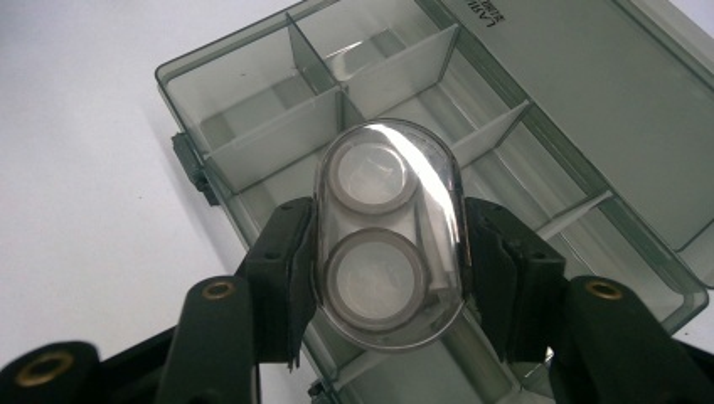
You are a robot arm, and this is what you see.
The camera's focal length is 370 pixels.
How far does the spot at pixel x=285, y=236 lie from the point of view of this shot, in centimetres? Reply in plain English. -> The spot at pixel x=285, y=236 has a depth from the camera of 7.7 centimetres.
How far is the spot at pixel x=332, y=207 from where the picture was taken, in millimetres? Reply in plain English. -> The distance from the camera to the spot at pixel x=332, y=207 is 85 millimetres.
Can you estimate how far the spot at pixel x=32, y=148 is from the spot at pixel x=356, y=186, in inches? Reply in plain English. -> The spot at pixel x=356, y=186 and the spot at pixel x=32, y=148 are 7.7 inches apart.
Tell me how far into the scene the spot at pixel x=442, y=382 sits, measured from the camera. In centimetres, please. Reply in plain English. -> Seen from the camera, the spot at pixel x=442, y=382 lies at a depth of 15.7 centimetres.
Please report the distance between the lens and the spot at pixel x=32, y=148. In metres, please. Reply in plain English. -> Measured from the camera, the spot at pixel x=32, y=148 is 0.187 metres away.
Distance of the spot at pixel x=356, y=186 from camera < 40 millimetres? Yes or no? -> no
